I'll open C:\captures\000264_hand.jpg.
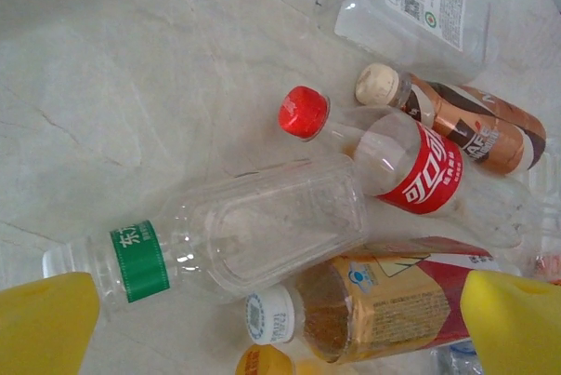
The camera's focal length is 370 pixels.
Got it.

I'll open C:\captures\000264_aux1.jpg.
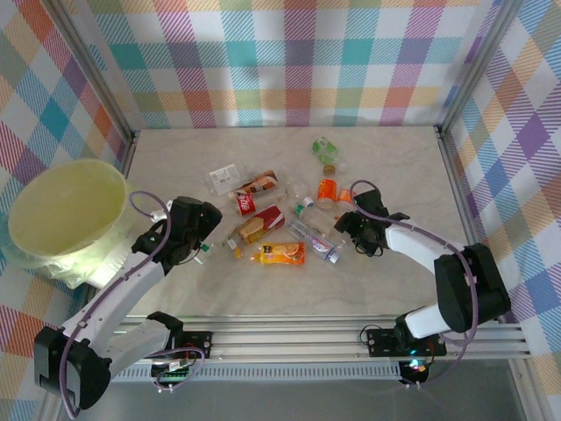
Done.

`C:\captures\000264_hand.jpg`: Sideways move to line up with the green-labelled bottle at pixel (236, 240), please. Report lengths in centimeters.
Left by 2.0 cm
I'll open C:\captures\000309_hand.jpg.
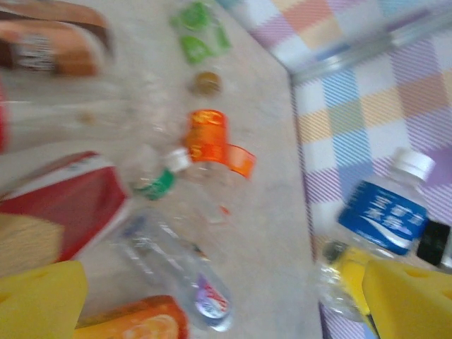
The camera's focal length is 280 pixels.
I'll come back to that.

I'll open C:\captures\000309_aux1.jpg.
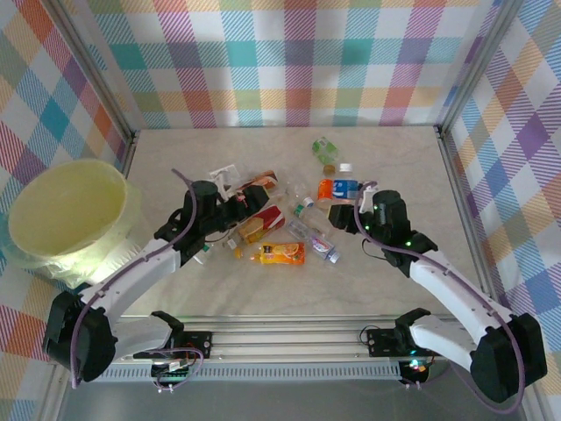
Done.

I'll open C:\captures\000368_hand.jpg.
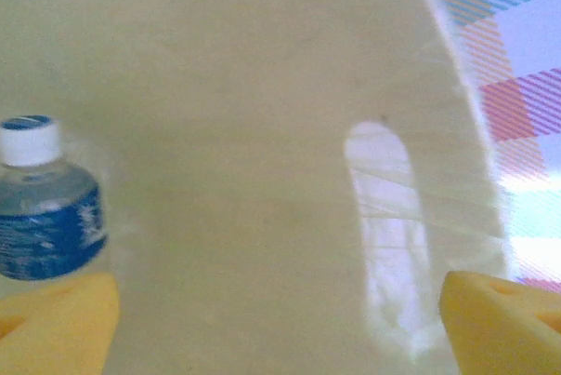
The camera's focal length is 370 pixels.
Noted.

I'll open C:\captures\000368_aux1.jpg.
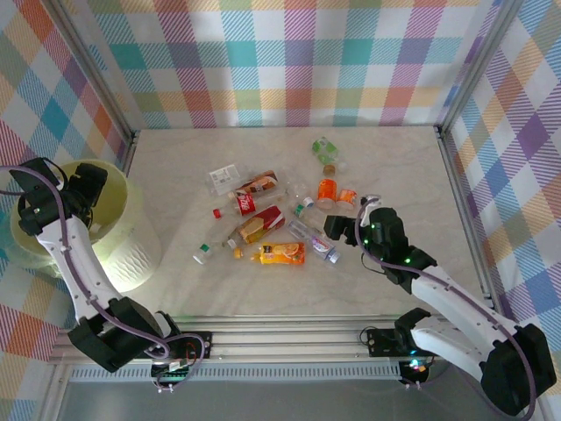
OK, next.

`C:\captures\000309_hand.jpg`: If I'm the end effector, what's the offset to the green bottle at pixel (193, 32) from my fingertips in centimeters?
Left by 4.1 cm, up by 7.7 cm and forward by 38.3 cm
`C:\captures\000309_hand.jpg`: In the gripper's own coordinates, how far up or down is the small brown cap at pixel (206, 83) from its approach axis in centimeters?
Up by 0.9 cm
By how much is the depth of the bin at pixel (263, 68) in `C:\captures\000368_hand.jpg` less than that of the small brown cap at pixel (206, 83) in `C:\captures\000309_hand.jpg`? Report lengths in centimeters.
25.6 cm
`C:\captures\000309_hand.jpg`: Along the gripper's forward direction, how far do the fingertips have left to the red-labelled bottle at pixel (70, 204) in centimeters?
9.0 cm
